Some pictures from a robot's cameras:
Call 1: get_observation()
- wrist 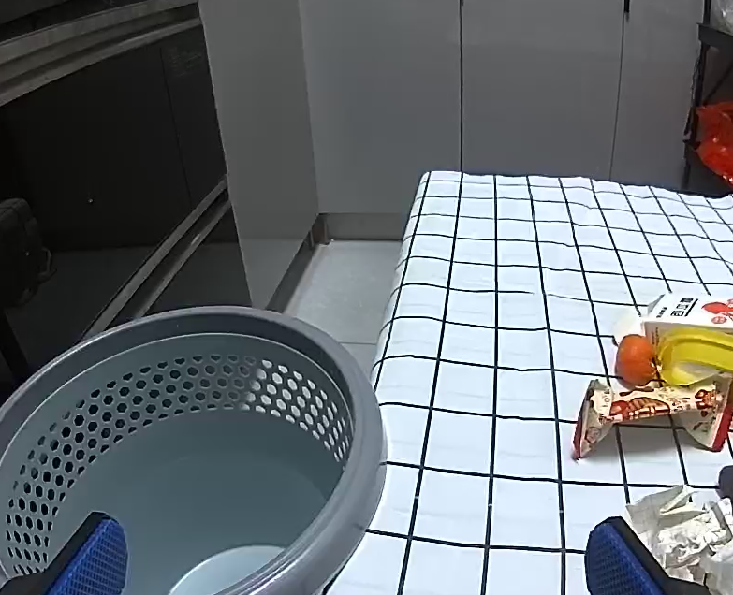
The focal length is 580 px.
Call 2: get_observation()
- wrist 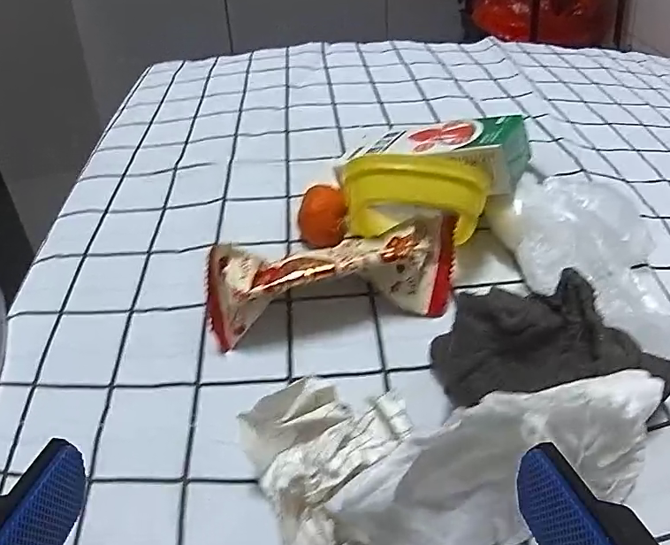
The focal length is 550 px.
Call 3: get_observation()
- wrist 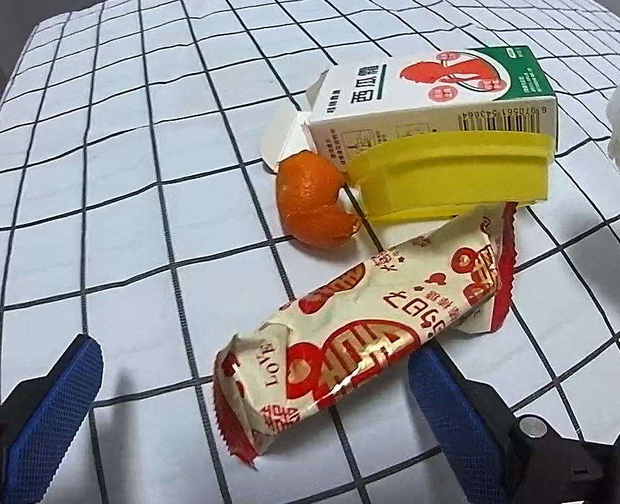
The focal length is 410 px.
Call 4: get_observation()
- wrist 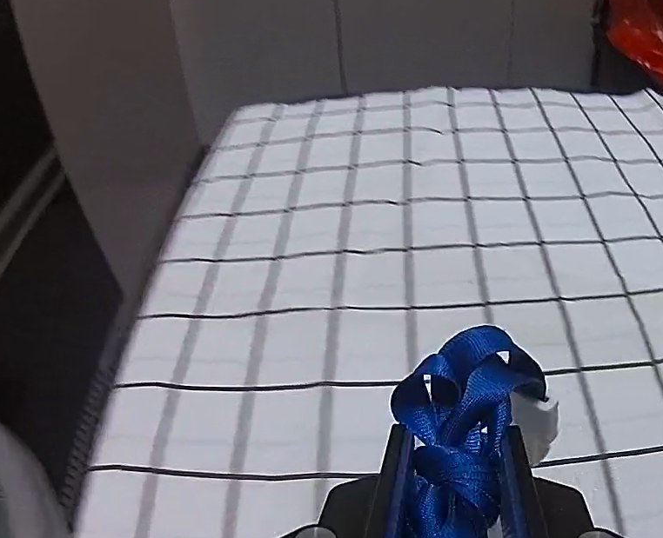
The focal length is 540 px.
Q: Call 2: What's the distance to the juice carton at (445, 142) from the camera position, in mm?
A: 266
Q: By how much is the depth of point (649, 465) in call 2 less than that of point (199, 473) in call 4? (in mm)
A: 42
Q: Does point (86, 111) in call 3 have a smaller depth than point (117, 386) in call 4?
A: Yes
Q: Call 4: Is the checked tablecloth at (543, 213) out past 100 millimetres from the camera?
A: Yes
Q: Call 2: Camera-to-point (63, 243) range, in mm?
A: 296
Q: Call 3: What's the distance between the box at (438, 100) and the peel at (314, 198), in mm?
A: 59
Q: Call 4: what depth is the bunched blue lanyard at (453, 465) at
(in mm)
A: 107
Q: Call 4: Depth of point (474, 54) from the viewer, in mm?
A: 1015
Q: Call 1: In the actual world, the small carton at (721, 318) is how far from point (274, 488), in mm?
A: 375
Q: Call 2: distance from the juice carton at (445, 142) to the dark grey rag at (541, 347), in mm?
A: 129
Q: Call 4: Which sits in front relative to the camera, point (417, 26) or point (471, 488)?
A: point (471, 488)
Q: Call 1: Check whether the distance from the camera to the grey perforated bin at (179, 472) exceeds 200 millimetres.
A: Yes
